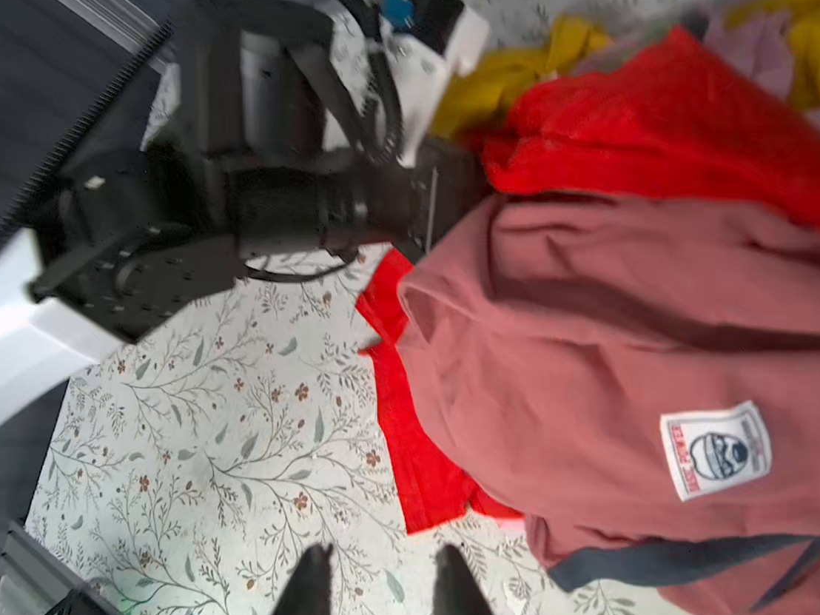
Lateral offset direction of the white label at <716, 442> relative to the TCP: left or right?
right
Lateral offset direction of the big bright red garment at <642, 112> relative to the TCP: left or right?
right
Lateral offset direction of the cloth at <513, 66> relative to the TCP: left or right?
right
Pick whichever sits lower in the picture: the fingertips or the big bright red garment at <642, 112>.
the fingertips
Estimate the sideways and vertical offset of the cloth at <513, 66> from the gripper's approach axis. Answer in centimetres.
right 10.2 centimetres, then up 5.9 centimetres
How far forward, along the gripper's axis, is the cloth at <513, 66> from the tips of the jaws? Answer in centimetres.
33.7 centimetres
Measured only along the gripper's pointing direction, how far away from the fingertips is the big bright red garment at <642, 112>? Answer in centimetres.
19.3 centimetres
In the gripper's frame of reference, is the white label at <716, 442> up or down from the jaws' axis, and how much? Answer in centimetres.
down 6.4 centimetres
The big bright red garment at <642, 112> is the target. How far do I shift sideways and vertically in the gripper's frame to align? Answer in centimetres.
right 13.1 centimetres, then up 5.0 centimetres
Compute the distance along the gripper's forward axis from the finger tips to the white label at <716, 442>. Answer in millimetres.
99 millimetres
